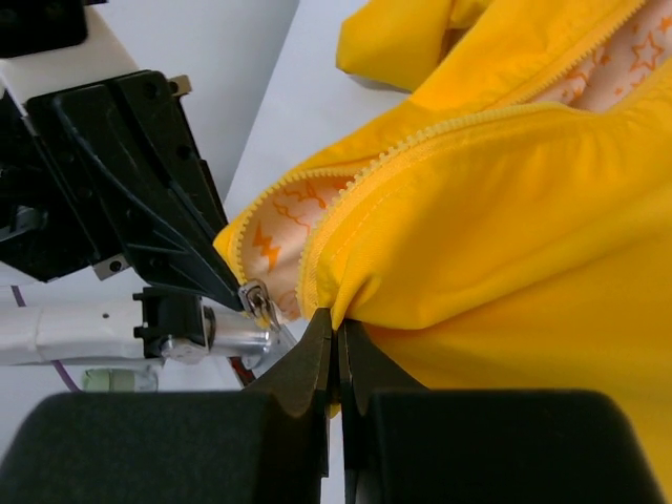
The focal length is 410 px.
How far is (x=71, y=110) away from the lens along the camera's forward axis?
0.585 feet

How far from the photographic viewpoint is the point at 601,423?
0.032 m

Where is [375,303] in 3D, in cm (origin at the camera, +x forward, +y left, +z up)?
(13.1, -1.0, -1.5)

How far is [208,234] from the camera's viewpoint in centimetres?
18.9

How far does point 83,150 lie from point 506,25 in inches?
9.17

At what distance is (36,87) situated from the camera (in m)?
0.179

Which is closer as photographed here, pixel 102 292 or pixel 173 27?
pixel 173 27

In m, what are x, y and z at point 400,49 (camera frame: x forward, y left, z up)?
(0.409, -0.057, 0.207)

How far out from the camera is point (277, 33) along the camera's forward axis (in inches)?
28.72

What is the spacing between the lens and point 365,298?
12.8 centimetres

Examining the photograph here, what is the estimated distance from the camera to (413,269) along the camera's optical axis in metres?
0.138

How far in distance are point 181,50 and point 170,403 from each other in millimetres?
771

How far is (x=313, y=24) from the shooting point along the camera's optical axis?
0.618 meters

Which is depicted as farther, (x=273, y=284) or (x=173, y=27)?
(x=173, y=27)

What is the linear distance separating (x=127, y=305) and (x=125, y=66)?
0.337 m

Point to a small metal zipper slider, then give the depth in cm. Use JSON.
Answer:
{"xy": [257, 302], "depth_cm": 18.1}

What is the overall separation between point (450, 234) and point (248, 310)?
3.65 inches

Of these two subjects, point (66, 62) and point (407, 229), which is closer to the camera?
point (407, 229)
